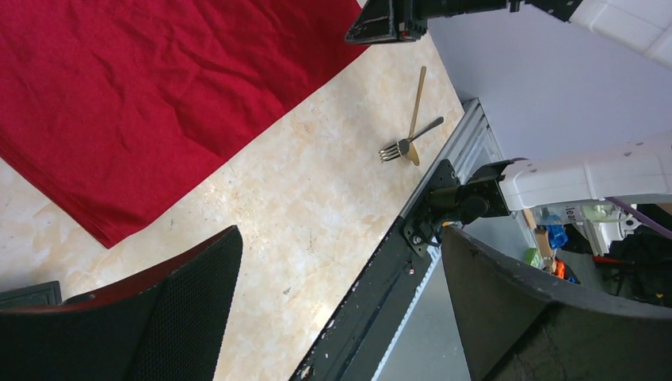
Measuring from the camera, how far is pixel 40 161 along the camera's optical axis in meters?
0.271

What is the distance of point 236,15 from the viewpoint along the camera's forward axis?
397mm

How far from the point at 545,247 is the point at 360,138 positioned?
2.349 feet

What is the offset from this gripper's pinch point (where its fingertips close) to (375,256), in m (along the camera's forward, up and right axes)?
(0.372, -0.081, 0.051)

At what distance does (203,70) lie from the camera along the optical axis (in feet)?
1.202

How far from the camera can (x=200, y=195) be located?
13.96 inches

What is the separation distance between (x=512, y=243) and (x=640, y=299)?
5.436 m

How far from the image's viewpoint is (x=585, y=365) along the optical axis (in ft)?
0.203

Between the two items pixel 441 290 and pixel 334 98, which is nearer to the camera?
pixel 334 98

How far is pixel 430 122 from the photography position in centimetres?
65.2

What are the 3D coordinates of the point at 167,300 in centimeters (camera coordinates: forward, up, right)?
(8.5, -2.7, -4.3)

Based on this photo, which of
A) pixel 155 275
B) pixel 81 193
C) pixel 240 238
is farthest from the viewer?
pixel 81 193

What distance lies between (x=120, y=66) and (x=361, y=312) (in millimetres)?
414

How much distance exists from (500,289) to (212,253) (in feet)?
0.294

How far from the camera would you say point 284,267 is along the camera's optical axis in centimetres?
41.6

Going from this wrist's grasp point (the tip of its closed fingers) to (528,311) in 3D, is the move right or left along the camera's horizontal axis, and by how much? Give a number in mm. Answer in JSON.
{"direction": "right", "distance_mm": 44}

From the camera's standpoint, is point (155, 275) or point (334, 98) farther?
point (334, 98)

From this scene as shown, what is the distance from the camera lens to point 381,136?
0.554 metres

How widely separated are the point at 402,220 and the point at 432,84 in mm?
282

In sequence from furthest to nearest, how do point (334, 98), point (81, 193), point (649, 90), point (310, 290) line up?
point (649, 90) → point (334, 98) → point (310, 290) → point (81, 193)

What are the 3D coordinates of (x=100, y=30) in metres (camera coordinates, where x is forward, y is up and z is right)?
(0.305, 0.144, -0.218)

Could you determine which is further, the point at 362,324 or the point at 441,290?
the point at 441,290

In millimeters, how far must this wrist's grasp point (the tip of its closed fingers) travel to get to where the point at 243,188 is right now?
264

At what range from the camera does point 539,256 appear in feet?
2.951

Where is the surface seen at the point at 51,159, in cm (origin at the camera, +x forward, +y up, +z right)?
(27.6, 2.5, -23.7)

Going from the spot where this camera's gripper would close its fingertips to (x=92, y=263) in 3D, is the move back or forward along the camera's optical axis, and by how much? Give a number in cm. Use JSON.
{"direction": "forward", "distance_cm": 14.0}

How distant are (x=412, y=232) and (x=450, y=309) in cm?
18.5
